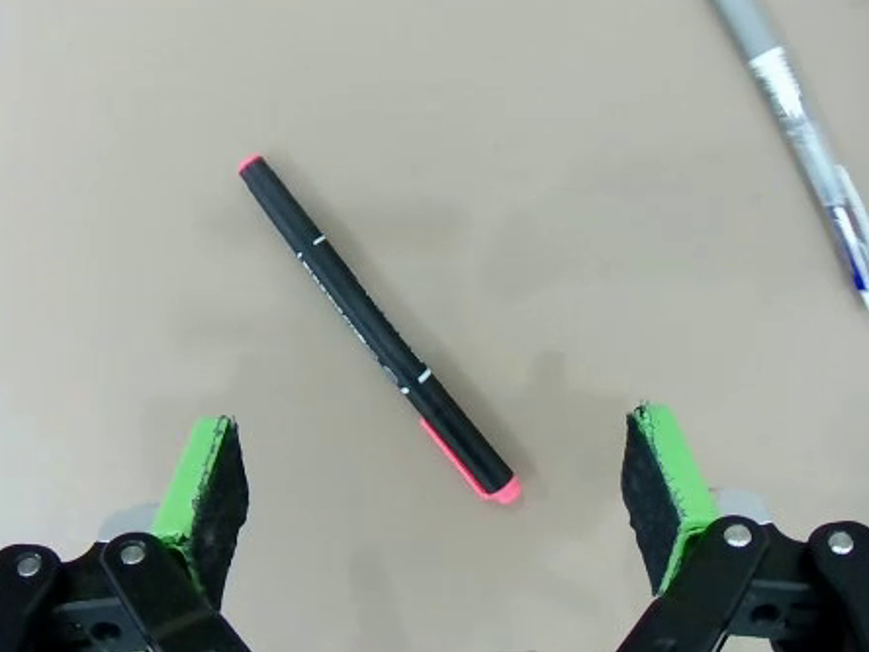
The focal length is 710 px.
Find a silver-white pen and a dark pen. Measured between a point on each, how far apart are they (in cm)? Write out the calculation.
Silver-white pen: pixel (783, 110), depth ≈ 19.8 cm
Dark pen: pixel (368, 322), depth ≈ 20.8 cm
Gap in the image plane ≈ 14.4 cm
Depth gap = 20.8 − 19.8 = 1.0 cm
Straight-line distance = √(gap in the image plane² + depth gap²) = √(14.4² + 1.0²) = 14.4 cm
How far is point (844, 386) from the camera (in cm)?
20.5
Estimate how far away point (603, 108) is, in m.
0.209
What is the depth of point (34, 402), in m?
0.230
